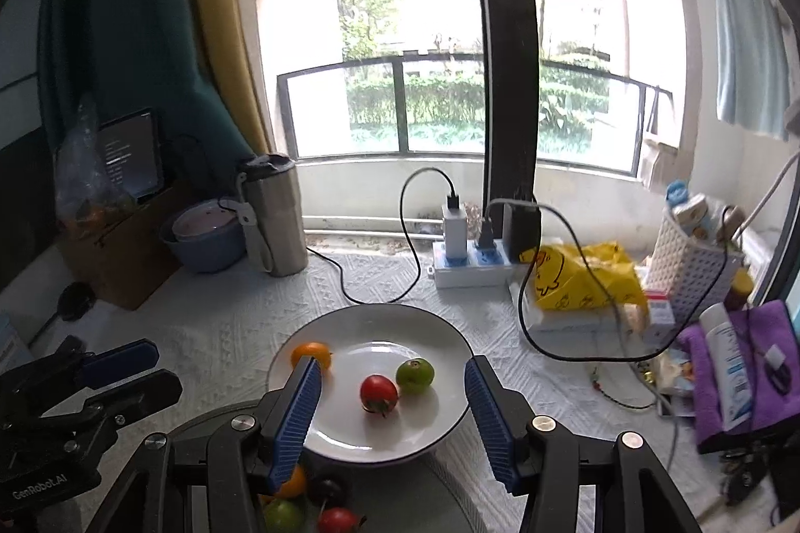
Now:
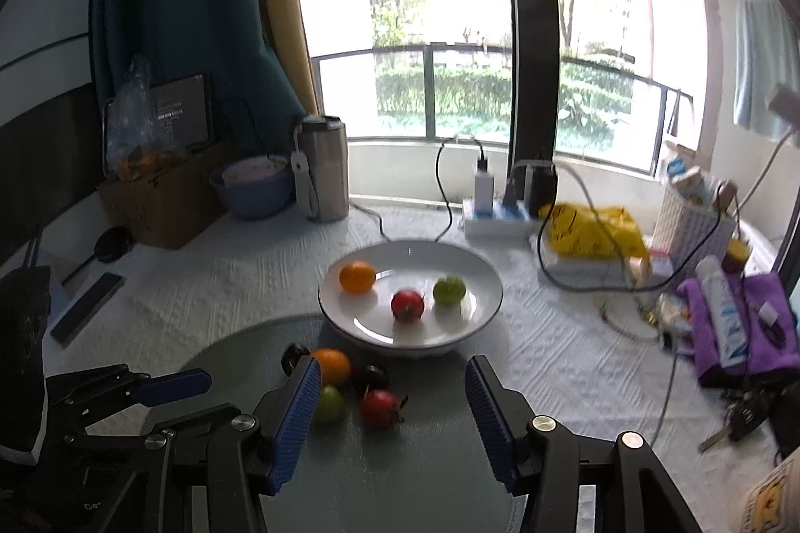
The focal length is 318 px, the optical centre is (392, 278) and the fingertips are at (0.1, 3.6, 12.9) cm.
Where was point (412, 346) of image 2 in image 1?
[374, 454]
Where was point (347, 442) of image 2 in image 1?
out of view
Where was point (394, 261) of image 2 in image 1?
[353, 336]
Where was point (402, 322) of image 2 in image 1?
[363, 420]
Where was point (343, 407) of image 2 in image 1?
[301, 519]
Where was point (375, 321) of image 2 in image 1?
[333, 418]
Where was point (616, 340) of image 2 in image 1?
[609, 414]
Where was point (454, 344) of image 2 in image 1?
[424, 450]
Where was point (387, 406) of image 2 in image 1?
[345, 526]
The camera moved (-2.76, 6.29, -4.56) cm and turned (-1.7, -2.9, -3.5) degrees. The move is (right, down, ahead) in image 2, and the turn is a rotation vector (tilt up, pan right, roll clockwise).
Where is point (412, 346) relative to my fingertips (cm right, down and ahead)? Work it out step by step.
Match in image 1: (374, 454)
Lens distortion: too large to triangulate
Estimated depth ≈ 23.2 cm
Right of the camera = (x − centre x) × depth / focal length = (412 − 392) × 23.2 / 318 = 1.5 cm
Down from the camera = (y − centre y) × depth / focal length = (346 − 278) × 23.2 / 318 = 5.0 cm
From the fingertips = (right, down, depth) − fingertips = (1.5, 5.0, 23.2) − (0.1, 3.6, 12.9) = (1.4, 1.4, 10.3) cm
Between the fingers? no
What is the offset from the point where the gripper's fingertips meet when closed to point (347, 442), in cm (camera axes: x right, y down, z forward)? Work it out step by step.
Match in image 1: out of view, so can't triangulate
Estimated depth ≈ 20.2 cm
Right of the camera ≈ -3.2 cm
Down from the camera ≈ 11.7 cm
From the fingertips = (right, down, depth) − fingertips = (-3.2, 11.7, 20.2) − (0.1, 3.6, 12.9) = (-3.3, 8.1, 7.3) cm
Between the fingers? no
